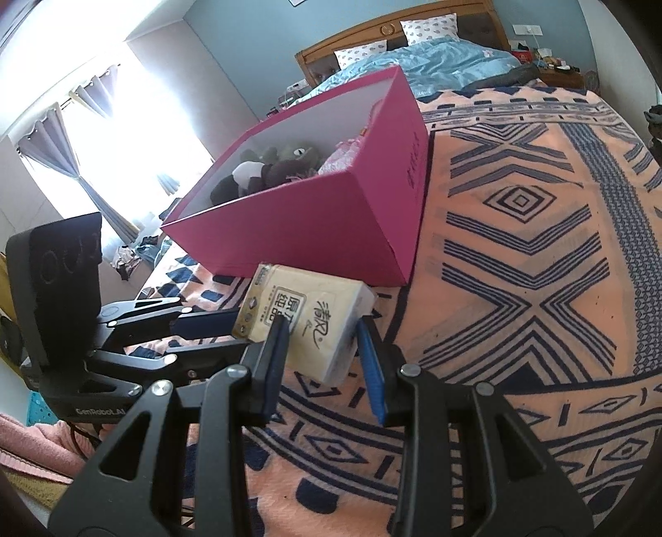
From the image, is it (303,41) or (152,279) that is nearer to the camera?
(152,279)

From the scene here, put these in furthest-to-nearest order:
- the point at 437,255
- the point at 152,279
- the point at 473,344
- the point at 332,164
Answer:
1. the point at 152,279
2. the point at 332,164
3. the point at 437,255
4. the point at 473,344

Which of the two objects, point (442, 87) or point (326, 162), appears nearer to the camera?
point (326, 162)

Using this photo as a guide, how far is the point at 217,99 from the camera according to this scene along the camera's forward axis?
7.048 feet

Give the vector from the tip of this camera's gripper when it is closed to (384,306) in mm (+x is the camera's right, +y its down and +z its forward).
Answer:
(46, -2, 52)

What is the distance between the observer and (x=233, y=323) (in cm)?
15.4

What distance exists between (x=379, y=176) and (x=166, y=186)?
8.428ft

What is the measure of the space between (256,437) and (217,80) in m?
3.040

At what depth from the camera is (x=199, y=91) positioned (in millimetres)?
1988

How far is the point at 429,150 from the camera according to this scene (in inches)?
10.55

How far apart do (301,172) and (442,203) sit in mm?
179

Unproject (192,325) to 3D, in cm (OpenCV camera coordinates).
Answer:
(-8.4, 4.3, 14.8)

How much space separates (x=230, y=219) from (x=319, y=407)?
155 millimetres

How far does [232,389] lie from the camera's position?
2.66 inches

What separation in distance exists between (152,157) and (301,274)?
2575mm

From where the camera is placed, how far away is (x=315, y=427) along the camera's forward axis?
0.145 metres

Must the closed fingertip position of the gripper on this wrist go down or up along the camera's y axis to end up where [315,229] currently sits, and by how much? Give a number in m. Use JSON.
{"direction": "up", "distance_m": 0.055}

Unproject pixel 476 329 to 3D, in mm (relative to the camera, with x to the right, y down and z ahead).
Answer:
(97, 44, 134)

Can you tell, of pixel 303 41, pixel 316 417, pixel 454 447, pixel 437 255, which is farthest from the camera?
pixel 303 41

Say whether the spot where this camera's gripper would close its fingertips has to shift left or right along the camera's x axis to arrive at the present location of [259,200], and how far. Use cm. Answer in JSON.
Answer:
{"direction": "left", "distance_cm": 4.0}

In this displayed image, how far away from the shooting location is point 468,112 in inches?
11.08

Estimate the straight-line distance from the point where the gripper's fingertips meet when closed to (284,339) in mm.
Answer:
33

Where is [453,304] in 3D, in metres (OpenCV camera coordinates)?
(0.088, 0.030, 0.153)

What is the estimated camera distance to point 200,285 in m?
0.344

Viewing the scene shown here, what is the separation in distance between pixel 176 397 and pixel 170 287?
1.312 ft

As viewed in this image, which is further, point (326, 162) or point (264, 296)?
point (326, 162)

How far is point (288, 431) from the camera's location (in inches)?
5.94
